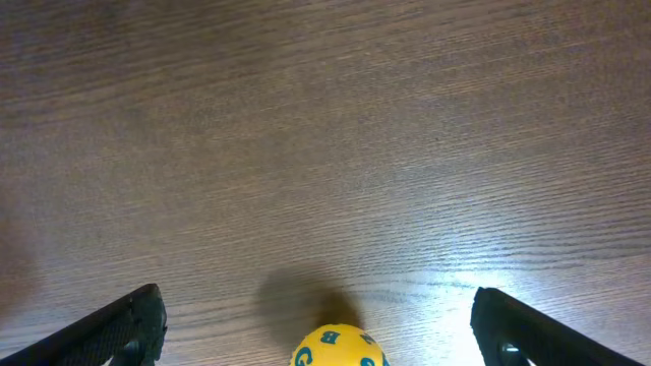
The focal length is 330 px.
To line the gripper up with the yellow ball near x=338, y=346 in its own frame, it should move 0.9 cm to the right and 9.7 cm down.
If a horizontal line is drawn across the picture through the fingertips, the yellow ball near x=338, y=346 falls below it.
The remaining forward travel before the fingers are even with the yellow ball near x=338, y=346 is 6.4 cm.
